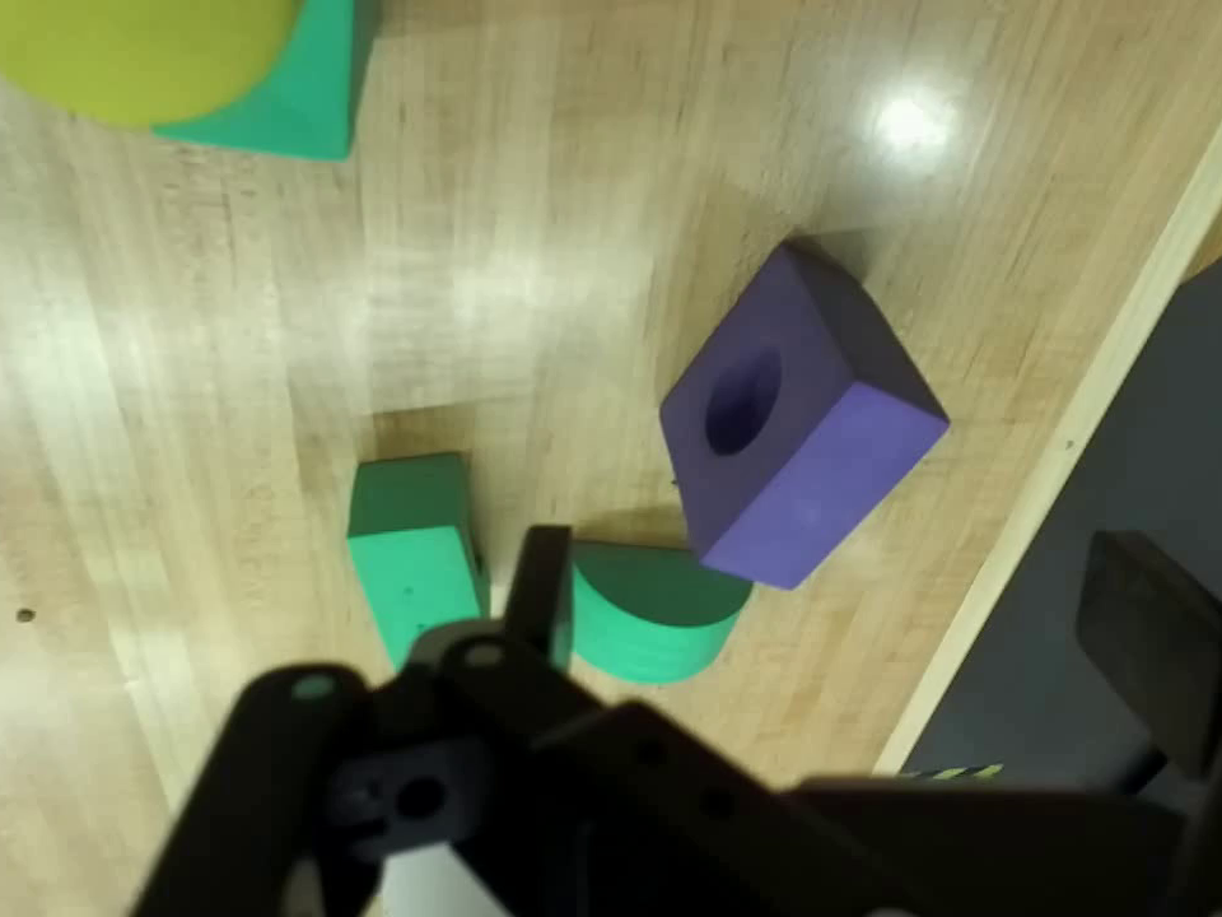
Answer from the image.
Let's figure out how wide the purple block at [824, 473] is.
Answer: Best guess: 8.8 cm.
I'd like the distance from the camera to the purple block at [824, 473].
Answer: It's about 26.4 cm away.
